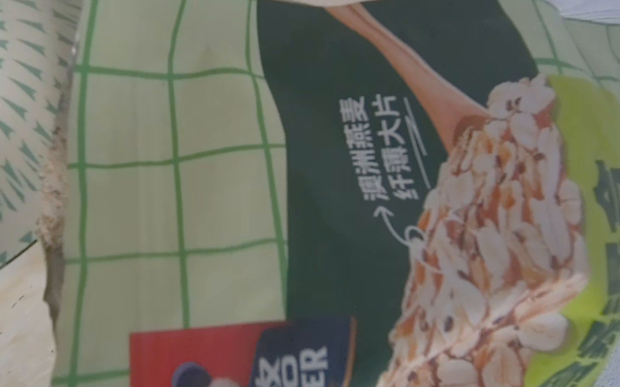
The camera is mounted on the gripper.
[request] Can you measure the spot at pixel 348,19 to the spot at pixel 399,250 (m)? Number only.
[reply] 0.057
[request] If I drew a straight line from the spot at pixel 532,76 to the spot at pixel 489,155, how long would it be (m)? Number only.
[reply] 0.026
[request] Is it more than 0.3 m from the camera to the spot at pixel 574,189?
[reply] nope
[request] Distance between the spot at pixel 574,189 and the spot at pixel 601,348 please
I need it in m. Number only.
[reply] 0.049
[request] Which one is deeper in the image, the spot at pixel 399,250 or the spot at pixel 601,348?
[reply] spot at pixel 601,348
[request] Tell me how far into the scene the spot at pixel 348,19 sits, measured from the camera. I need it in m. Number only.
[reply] 0.123
